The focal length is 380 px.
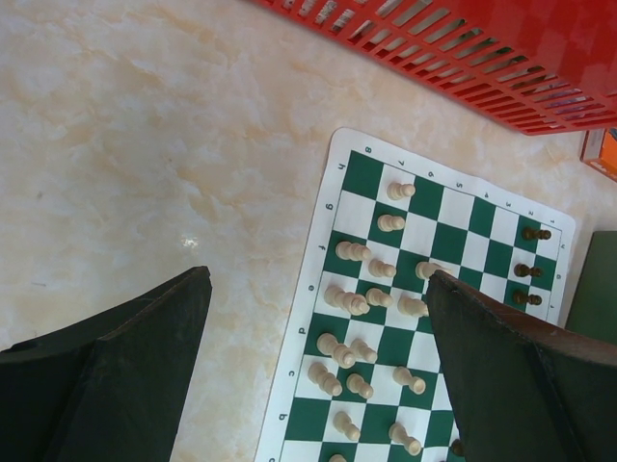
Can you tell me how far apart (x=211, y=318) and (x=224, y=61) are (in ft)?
0.67

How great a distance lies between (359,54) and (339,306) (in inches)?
9.01

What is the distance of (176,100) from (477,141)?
0.30 metres

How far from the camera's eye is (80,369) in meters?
0.07

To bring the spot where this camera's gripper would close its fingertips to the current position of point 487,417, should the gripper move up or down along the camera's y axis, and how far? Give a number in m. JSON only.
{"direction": "down", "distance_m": 0.028}

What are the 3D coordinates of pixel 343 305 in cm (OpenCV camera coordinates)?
(2.5, 6.1, 30.9)

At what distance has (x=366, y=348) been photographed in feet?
1.09

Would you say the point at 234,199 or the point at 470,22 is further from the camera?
the point at 234,199

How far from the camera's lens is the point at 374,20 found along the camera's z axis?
0.28 m

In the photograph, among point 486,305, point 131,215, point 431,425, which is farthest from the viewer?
point 431,425

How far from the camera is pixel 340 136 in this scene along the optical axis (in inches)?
13.27

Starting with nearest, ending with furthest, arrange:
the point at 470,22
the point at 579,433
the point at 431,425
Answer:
the point at 579,433 → the point at 470,22 → the point at 431,425

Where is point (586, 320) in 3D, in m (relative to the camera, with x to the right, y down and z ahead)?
(0.319, 0.103, 0.434)

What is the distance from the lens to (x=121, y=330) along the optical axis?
8.6 centimetres

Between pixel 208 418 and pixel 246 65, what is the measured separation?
285mm

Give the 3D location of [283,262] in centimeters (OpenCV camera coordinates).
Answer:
(-2.5, 2.6, 31.9)

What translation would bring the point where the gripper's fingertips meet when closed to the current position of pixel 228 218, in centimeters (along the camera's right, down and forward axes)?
(-6.9, -3.0, 15.3)

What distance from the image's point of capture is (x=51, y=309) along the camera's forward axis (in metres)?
0.26

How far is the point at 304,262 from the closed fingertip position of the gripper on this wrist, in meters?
0.18

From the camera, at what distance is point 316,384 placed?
32.9cm

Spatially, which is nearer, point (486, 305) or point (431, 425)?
point (486, 305)

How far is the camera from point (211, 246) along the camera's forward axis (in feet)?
0.97

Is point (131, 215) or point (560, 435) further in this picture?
point (131, 215)

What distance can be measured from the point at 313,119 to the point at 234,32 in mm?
94

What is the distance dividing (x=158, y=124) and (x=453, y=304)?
25.1cm

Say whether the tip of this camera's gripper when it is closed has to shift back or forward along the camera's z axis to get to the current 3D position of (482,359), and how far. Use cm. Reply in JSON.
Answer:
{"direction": "back", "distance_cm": 5.1}

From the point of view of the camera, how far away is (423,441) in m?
0.37
